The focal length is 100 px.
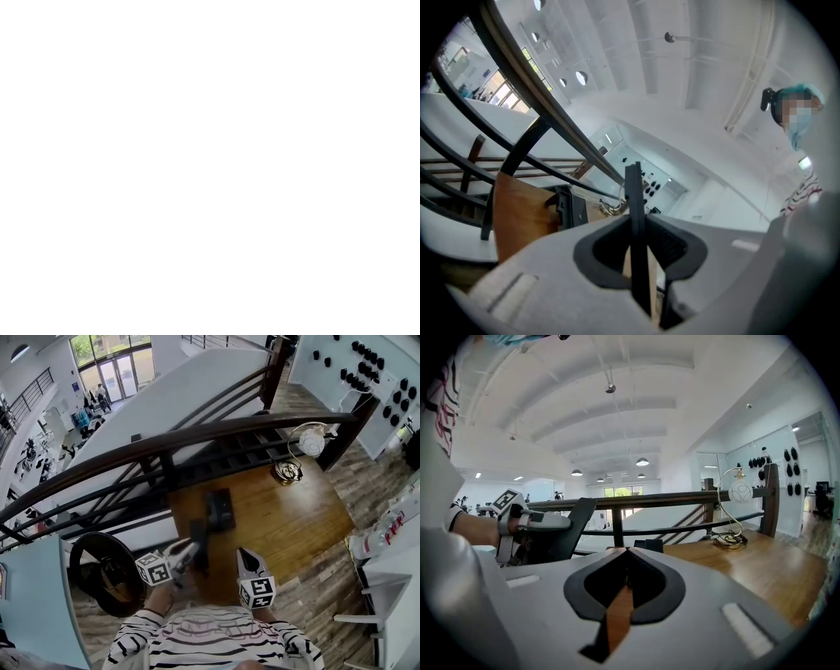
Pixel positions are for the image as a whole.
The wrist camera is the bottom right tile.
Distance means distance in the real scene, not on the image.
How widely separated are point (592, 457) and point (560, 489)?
294.2 cm

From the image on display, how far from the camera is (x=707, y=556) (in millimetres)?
356

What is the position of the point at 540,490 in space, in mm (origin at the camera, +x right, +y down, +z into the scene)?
(-5507, -597, 4911)

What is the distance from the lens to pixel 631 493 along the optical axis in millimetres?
6199

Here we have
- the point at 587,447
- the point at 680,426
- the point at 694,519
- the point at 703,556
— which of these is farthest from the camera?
the point at 587,447

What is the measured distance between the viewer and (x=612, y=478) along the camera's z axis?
6.150m

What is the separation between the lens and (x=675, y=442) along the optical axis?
3.038 m

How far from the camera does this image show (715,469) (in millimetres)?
2920

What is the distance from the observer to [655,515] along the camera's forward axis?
211.2 centimetres

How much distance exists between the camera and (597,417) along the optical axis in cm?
272.1

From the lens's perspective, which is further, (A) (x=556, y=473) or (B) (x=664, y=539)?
(A) (x=556, y=473)

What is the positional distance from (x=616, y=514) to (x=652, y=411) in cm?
374.0

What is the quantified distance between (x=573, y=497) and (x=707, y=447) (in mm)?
7005

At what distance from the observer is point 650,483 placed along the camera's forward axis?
6.144 m

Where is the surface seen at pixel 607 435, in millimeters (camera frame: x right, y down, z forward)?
(-896, -2722, 3686)

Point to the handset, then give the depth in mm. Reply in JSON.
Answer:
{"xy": [563, 525], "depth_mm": 163}

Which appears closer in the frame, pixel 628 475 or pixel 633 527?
pixel 633 527

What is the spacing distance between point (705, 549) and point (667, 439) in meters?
4.615
